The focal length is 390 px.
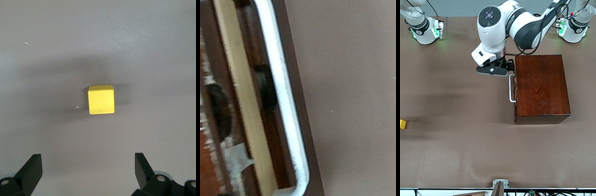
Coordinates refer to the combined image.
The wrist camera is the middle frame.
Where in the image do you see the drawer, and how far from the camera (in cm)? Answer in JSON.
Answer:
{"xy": [248, 127], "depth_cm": 28.5}

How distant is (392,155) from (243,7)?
0.245m

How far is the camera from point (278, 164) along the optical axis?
12.41 inches

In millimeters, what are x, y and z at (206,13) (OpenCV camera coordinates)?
(-57, -54, 258)

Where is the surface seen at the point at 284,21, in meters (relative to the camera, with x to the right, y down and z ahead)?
(-0.013, -0.080, 0.409)

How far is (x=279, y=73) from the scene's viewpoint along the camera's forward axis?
0.278 metres

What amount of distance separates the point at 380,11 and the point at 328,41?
6.5cm

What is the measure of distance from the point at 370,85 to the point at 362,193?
0.428 ft

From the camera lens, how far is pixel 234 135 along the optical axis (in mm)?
270

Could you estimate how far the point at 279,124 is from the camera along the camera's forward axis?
1.063ft

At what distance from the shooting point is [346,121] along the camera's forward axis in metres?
0.441

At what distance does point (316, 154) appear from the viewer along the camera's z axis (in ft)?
1.505

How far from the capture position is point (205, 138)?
245mm

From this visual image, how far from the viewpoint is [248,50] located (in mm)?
300
